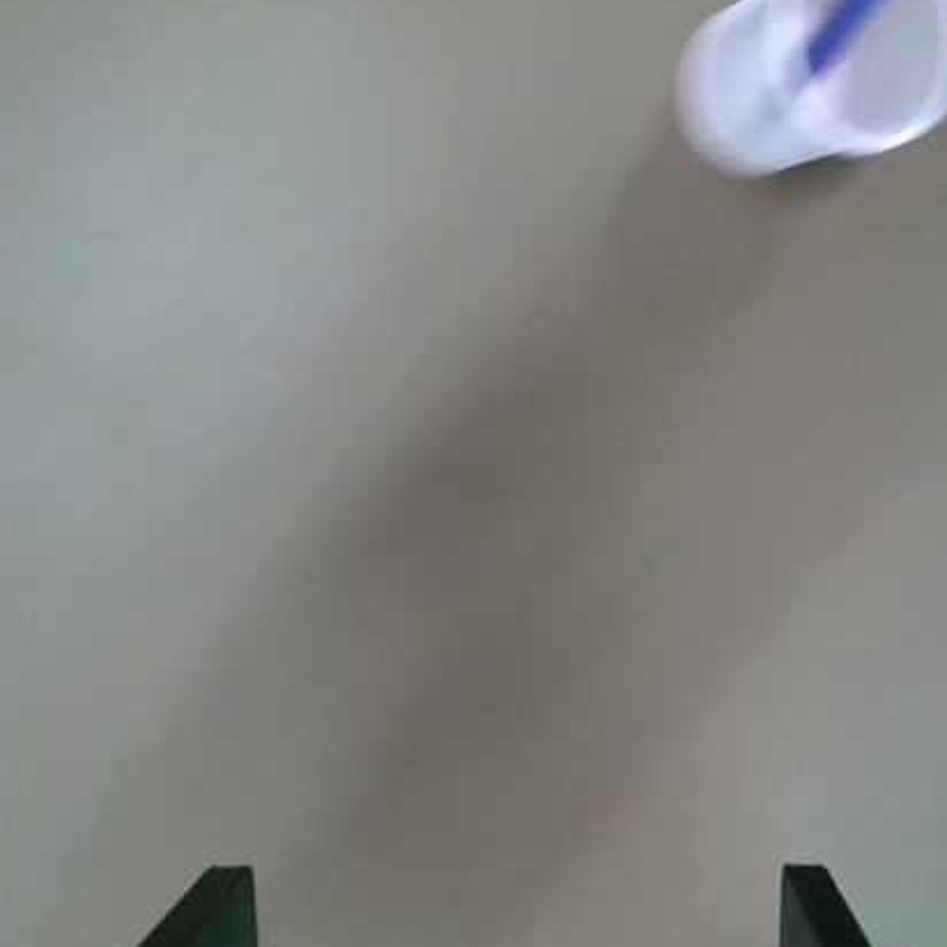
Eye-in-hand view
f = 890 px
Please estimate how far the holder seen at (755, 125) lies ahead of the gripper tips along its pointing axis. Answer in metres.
~0.270 m
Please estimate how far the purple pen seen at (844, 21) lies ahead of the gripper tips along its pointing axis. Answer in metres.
~0.229 m
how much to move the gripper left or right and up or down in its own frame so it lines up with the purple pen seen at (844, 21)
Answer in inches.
right by 4.8 in, then up by 10.4 in
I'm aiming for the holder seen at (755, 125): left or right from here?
right
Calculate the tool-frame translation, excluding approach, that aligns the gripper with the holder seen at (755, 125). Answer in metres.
right by 0.093 m, then up by 0.236 m
